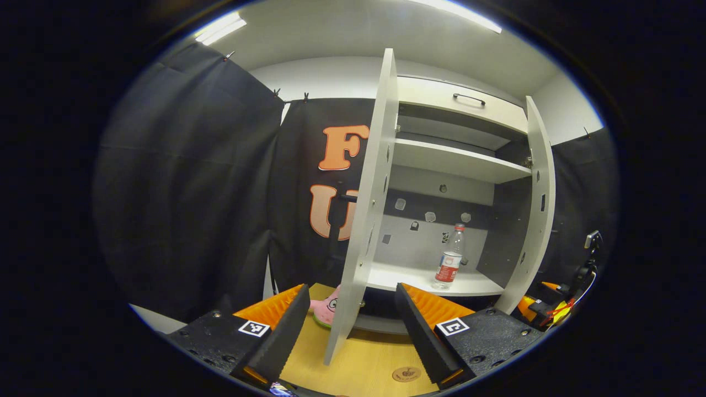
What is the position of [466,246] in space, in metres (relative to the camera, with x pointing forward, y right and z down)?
(0.638, 0.505, 0.229)

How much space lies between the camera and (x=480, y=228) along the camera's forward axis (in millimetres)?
625

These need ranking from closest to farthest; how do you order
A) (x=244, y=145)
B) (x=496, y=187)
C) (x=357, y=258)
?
(x=357, y=258) → (x=496, y=187) → (x=244, y=145)

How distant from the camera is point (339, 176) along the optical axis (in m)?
0.92

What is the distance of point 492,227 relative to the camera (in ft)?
1.88

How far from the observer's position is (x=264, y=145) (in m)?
0.87

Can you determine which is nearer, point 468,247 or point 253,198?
point 468,247

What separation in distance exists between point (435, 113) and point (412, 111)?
7.9 centimetres

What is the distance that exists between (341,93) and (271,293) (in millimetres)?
1599

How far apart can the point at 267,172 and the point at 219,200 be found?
1.118ft

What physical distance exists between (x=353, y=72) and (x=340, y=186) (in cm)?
107.8

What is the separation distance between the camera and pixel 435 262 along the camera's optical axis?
0.67 m

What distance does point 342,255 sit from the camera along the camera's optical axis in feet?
2.94

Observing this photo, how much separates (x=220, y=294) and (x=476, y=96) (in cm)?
141.3

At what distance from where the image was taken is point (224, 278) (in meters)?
0.59

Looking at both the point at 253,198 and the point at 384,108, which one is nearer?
the point at 384,108

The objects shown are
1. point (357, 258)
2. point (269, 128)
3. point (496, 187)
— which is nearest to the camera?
point (357, 258)

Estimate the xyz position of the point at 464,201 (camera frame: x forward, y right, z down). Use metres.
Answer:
(0.651, 0.483, 0.002)

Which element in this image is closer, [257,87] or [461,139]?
[461,139]

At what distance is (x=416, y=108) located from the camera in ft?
1.57

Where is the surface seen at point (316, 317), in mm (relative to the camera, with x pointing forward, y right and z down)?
(508, -131, 485)

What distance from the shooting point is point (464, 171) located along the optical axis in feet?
1.90

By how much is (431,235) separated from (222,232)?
35.69 inches
